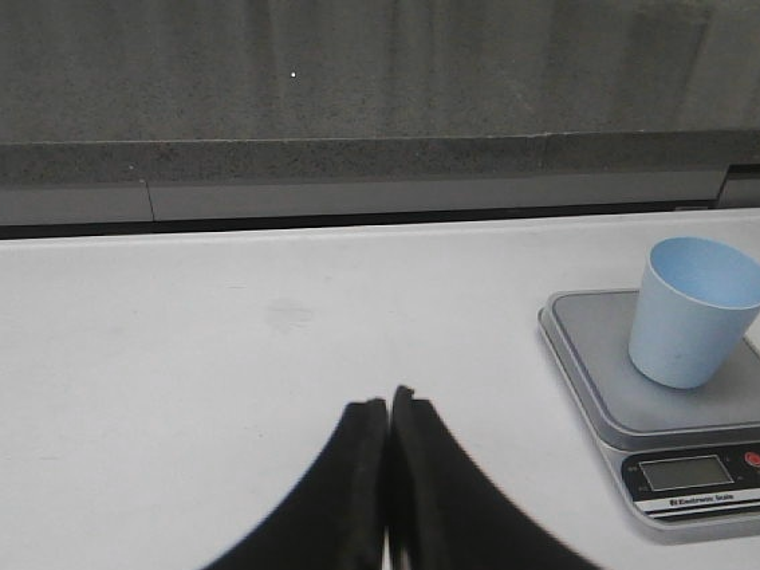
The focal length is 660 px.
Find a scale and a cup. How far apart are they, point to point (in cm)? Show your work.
Scale: at (712, 462), depth ≈ 42.3 cm
Cup: at (715, 285), depth ≈ 44.6 cm
Offset in the image plane ≈ 11.4 cm
Depth offset = 44.6 − 42.3 = 2.3 cm
Straight-line distance = √(offset in the image plane² + depth offset²) = √(11.4² + 2.3²) = 11.6 cm
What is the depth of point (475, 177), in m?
0.645
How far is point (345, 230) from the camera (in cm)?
65.1
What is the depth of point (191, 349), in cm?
50.9
